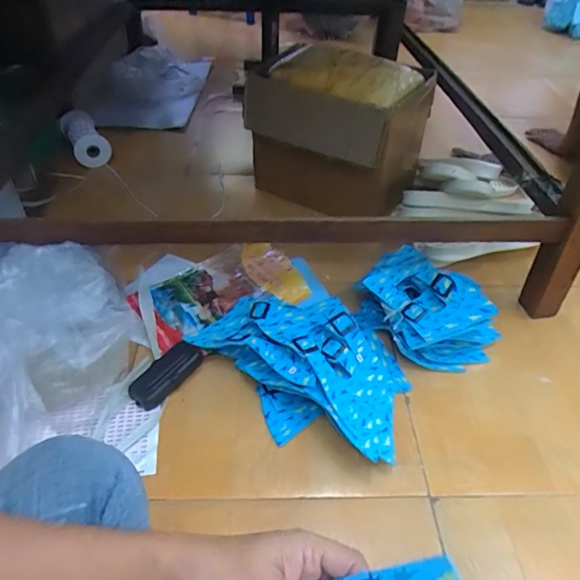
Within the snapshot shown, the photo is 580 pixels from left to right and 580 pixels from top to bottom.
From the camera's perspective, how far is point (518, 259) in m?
0.943

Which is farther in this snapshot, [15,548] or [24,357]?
[24,357]

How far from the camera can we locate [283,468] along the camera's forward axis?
62.3 centimetres

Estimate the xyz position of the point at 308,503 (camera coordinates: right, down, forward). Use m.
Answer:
(0.023, 0.260, 0.594)

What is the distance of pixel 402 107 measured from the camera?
91.7 centimetres

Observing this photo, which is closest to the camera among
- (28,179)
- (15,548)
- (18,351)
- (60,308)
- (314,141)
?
(15,548)

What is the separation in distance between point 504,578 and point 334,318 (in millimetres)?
365

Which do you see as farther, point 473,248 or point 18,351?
point 473,248

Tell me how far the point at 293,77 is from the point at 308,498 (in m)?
0.746

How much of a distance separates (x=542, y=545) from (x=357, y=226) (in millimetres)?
449

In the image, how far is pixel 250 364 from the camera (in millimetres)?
713

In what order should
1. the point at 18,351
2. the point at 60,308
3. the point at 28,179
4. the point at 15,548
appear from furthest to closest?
the point at 28,179
the point at 60,308
the point at 18,351
the point at 15,548

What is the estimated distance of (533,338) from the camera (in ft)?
2.665

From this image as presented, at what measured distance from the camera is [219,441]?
0.643m

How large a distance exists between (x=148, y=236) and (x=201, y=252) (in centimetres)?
26.3

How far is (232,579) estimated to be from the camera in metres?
0.293

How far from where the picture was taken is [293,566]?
1.010ft

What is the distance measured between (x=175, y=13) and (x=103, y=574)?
89.61 inches

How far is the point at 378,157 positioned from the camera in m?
0.938

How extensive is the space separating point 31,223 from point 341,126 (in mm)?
563

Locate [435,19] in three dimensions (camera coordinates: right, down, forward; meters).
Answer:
(0.666, -1.238, 2.241)

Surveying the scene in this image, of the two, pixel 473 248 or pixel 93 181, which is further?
pixel 93 181

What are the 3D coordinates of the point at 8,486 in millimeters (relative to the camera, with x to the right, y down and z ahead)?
(-209, 146, 362)
